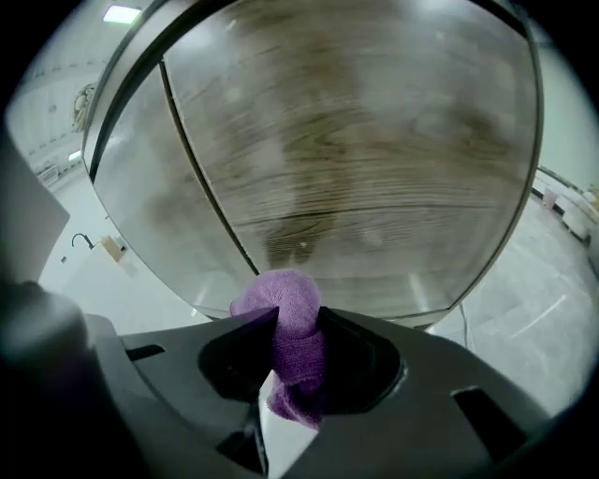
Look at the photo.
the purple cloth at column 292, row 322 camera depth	82 mm.
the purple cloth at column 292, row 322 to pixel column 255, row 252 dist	111 mm.
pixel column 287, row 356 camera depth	76 mm.
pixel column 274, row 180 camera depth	112 mm.
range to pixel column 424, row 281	170 mm.
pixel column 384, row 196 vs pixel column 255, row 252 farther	Pixel column 255, row 252.
